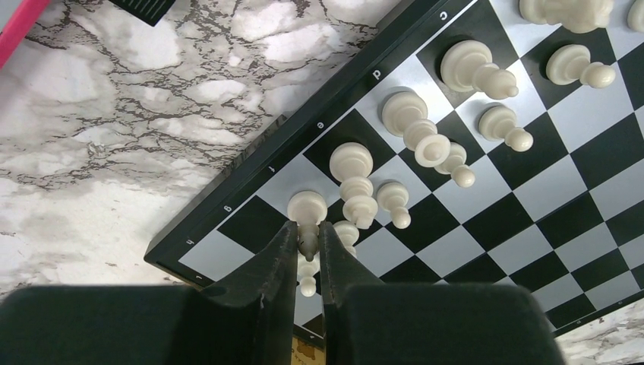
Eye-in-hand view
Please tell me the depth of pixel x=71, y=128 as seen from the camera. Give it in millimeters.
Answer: 152 millimeters
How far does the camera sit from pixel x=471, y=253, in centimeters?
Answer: 19.9 centimeters
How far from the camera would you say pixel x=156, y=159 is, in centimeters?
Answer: 16.4 centimeters
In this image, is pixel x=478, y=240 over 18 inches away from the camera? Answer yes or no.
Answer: no
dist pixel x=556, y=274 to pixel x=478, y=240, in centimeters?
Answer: 7.5 centimeters
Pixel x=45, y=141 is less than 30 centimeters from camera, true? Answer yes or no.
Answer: yes
